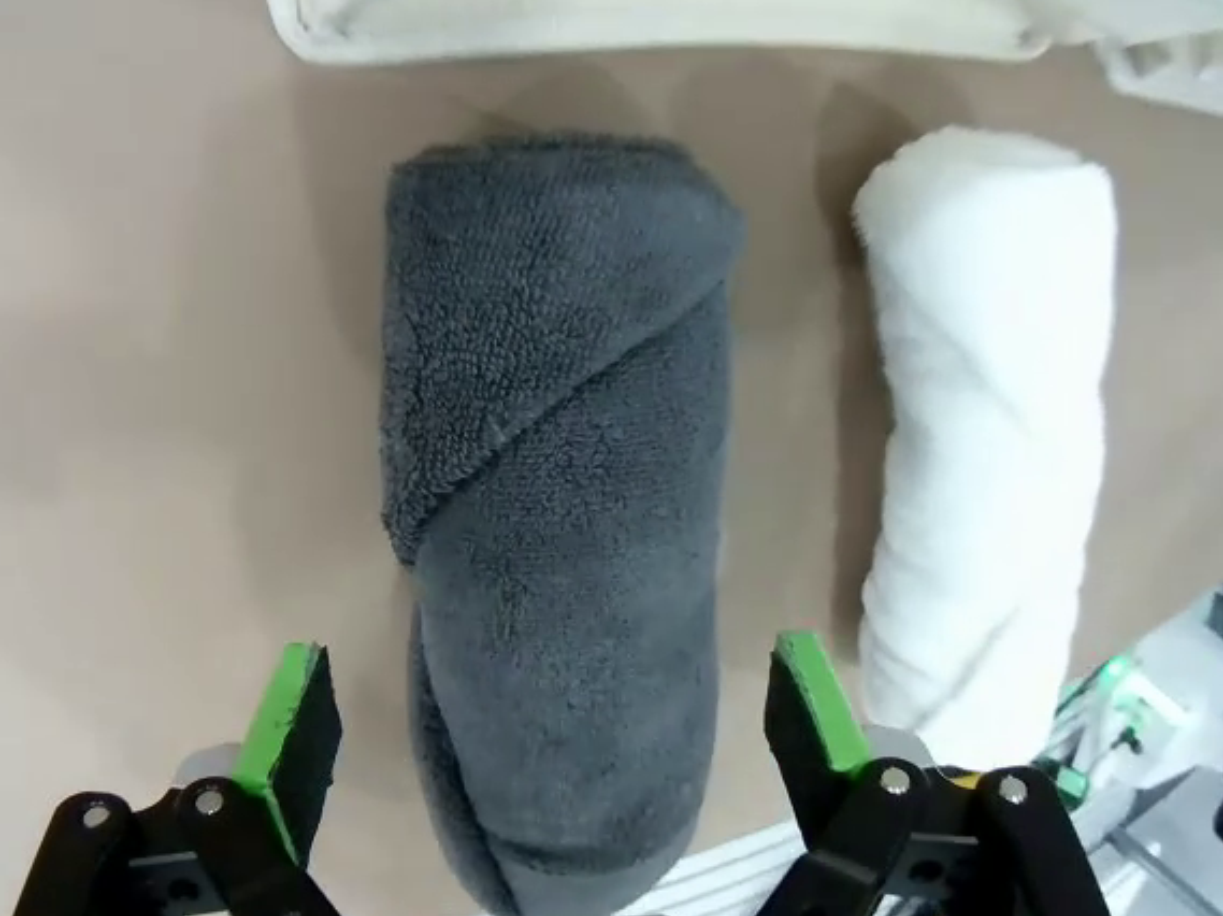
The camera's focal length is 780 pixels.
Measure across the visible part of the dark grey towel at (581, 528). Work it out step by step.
Actual size ≈ 7.8 cm
Opposite edges: (388, 524), (719, 532)
Apparent size = √((719 - 388)² + (532 - 524)²) = 331 px
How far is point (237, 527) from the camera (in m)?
0.213
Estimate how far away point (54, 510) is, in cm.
19.7
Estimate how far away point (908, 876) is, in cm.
8.8
